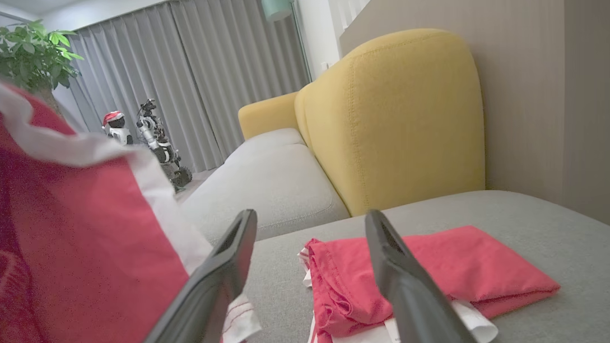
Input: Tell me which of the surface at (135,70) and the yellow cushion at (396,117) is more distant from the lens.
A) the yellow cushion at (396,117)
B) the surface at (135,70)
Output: B
